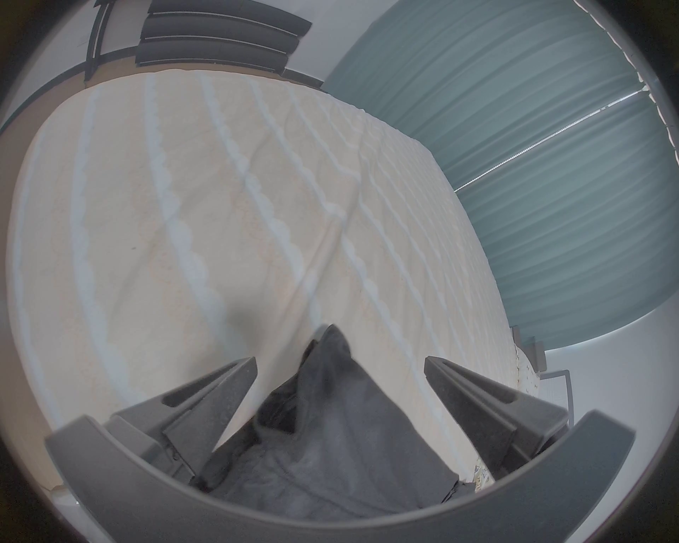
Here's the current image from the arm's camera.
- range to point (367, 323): 0.187 m
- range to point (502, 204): 1.005 m
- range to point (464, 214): 0.845 m
